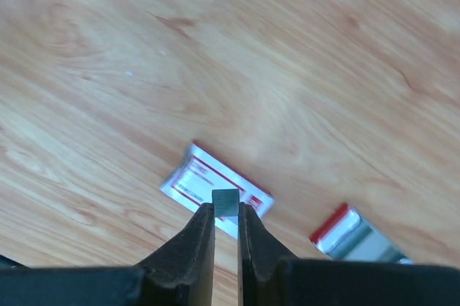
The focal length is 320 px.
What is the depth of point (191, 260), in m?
0.08
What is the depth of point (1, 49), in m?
0.20
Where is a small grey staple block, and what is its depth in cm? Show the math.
Position in the image: (226, 197)
Edge pixels: (213, 203), (239, 202)
Size in the image = √((239 − 213)² + (203 − 202)²) = 26 px
Physical size ≈ 1.2 cm
Depth = focal length × physical size ÷ size in the image = 320 × 1.2 ÷ 26 = 14.8 cm
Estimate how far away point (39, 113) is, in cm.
20.7
